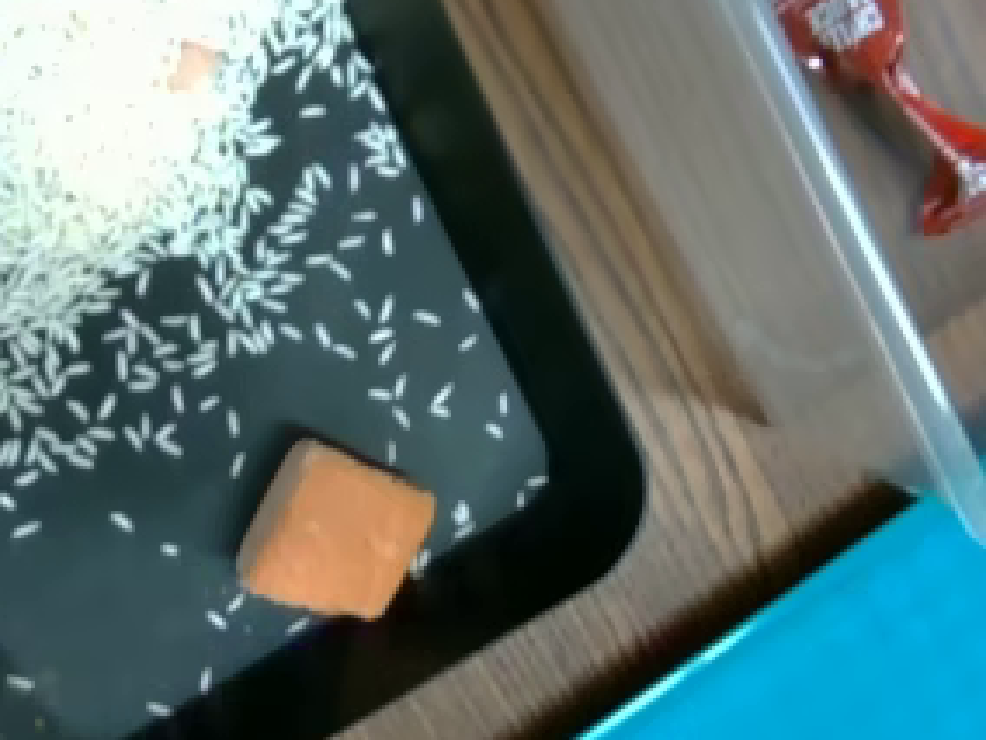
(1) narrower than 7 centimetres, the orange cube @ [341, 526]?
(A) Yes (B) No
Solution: A
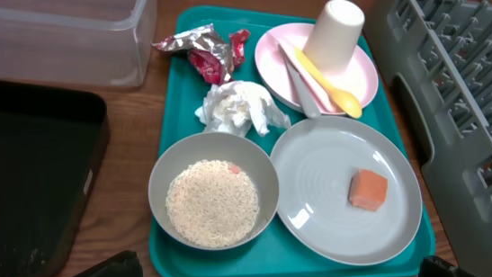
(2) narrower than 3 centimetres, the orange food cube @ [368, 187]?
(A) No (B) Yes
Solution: A
